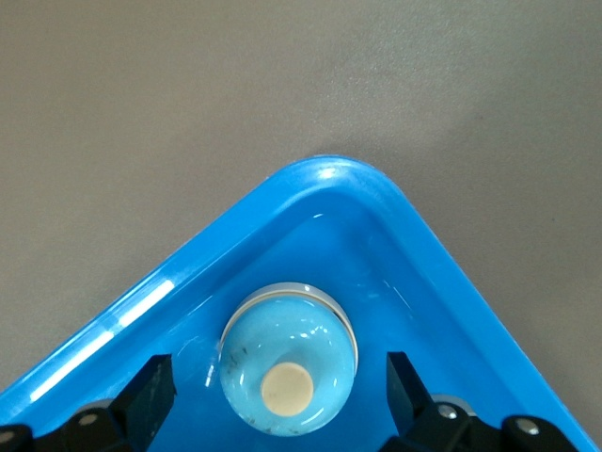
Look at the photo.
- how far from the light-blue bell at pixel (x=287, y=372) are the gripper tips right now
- 3.0 centimeters
